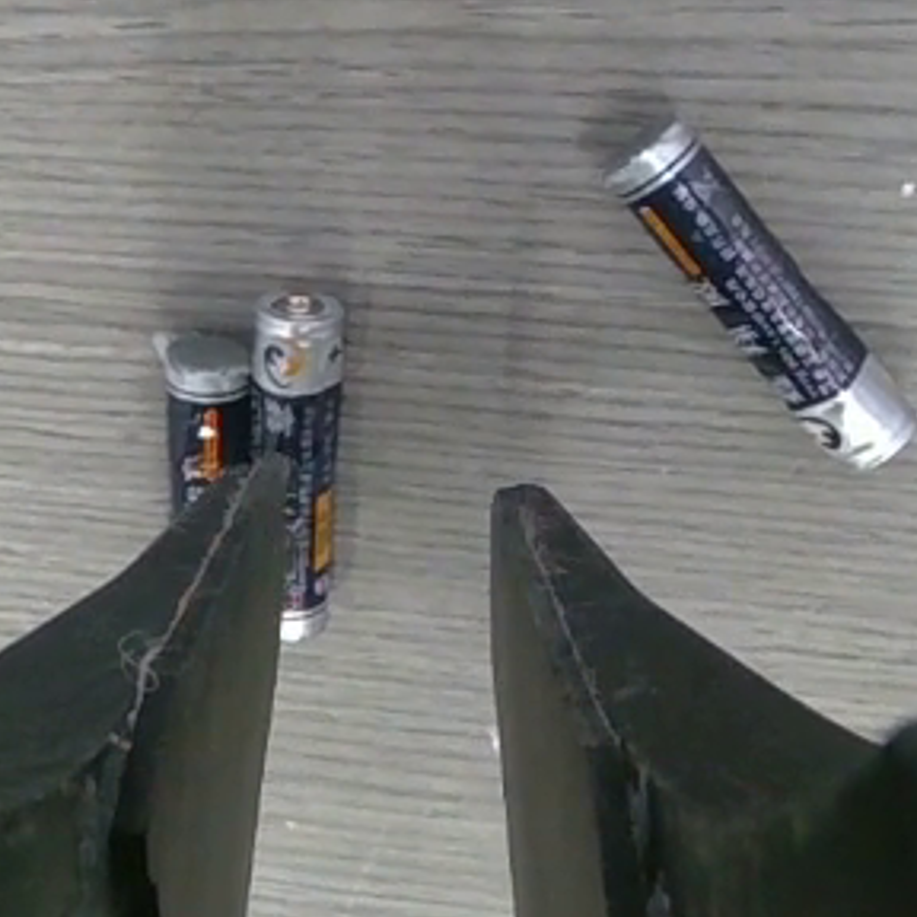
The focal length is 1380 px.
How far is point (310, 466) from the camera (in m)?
0.157
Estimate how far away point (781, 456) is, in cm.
15.4
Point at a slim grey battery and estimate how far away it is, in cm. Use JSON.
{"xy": [667, 176], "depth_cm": 13.5}
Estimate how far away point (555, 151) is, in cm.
14.5
